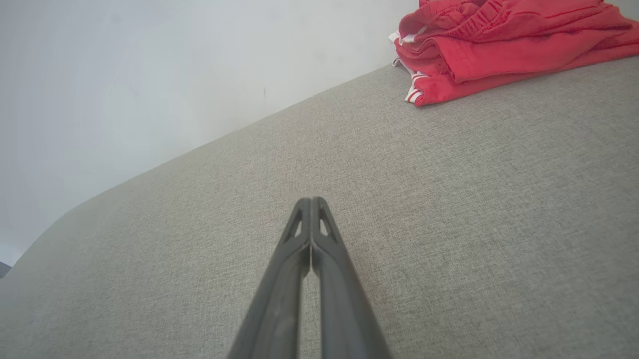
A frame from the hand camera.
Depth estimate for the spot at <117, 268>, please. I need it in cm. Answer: Around 24.8 centimeters.
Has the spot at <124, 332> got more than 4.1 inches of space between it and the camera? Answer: Yep.
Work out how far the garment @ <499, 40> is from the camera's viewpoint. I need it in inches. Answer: Around 8.7 inches.
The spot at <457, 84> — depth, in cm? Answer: Around 23.6 centimeters.
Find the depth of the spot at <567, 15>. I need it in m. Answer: Around 0.196 meters.
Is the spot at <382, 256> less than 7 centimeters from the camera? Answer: Nope.
